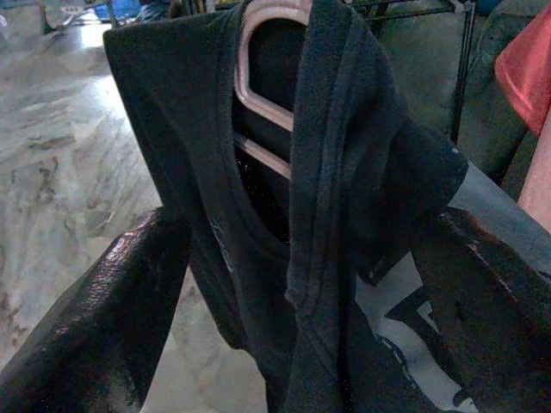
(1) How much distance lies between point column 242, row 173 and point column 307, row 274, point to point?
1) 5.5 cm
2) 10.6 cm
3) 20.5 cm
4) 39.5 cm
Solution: 1
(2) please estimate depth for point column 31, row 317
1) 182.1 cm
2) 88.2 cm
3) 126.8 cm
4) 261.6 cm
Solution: 2
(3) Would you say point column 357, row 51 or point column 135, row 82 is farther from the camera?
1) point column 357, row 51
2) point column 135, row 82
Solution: 2
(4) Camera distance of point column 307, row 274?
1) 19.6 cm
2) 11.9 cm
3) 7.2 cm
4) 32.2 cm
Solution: 2
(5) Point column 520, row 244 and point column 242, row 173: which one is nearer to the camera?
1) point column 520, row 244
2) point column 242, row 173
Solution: 1
